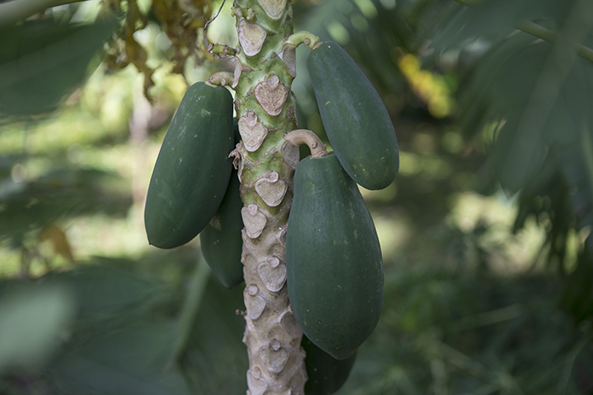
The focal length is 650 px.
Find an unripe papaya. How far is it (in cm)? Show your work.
Pixel: (332, 259)
Edges: (320, 157), (343, 358)
Apparent span = √((343 − 320)² + (358 − 157)²) = 202 px
True span ≈ 23.1 cm
Distance = focal length × true span / apparent span = 650 × 23.1 / 202 = 74.3 cm
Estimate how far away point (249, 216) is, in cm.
81.9
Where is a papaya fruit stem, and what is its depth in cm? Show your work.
Pixel: (308, 141)
Edges: (288, 132), (329, 153)
Apparent span = √((329 − 288)² + (153 − 132)²) = 46 px
True span ≈ 5.6 cm
Distance = focal length × true span / apparent span = 650 × 5.6 / 46 = 79.1 cm
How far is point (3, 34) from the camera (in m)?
0.521
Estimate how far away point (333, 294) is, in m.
0.725
